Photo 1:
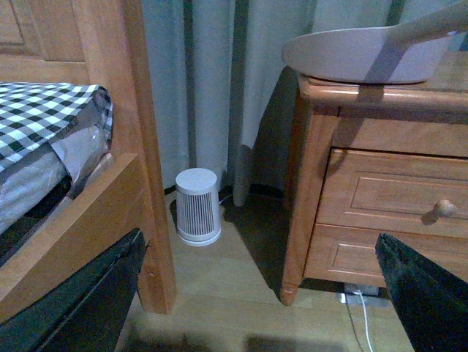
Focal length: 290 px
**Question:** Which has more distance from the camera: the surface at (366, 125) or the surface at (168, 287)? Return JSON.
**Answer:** {"result": "surface at (168, 287)"}

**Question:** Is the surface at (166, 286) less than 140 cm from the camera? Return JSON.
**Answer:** {"result": true}

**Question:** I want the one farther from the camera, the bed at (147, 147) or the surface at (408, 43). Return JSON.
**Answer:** {"result": "bed at (147, 147)"}

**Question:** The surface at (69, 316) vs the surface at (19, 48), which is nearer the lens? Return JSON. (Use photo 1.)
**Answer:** {"result": "surface at (69, 316)"}

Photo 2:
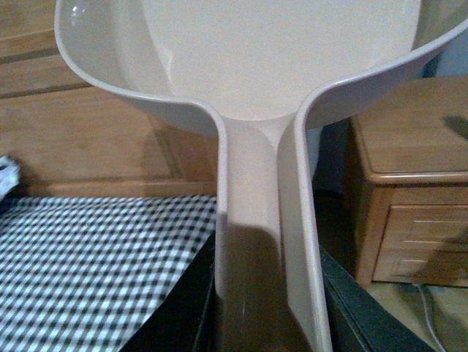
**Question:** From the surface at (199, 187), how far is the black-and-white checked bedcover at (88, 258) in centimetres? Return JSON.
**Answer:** {"result_cm": 25.2}

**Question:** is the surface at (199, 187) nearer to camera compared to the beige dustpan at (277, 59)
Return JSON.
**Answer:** {"result": false}

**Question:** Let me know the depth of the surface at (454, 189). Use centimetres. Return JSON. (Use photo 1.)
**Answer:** {"result_cm": 43.0}

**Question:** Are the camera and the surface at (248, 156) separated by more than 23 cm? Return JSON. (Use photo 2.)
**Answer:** {"result": false}

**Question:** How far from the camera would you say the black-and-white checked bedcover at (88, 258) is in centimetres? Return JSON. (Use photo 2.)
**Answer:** {"result_cm": 54.1}

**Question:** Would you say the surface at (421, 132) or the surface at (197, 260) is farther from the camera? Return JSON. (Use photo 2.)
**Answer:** {"result": "surface at (421, 132)"}

